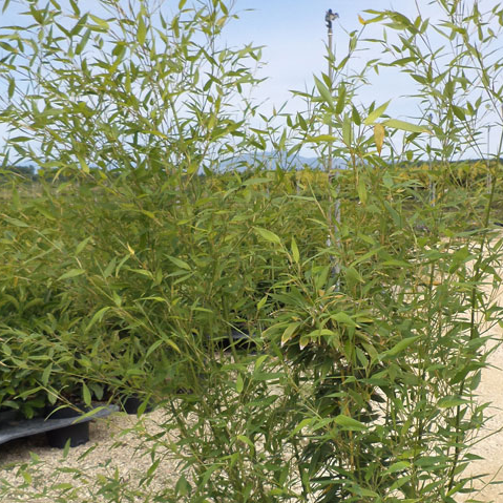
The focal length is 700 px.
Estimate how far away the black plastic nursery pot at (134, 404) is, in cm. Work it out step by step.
Edges: (119, 405), (153, 405)
Physical span: about 23.7 cm
Span in the image = 153 - 119 = 34 px
Distance = focal length * physical span / span in the image = 700 * 23.7 / 34 = 487.9 cm
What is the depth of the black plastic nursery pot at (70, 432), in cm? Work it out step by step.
Edges: (45, 435), (89, 435)
Physical span: about 27.9 cm
Span in the image = 89 - 45 = 44 px
Distance = focal length * physical span / span in the image = 700 * 27.9 / 44 = 443.9 cm
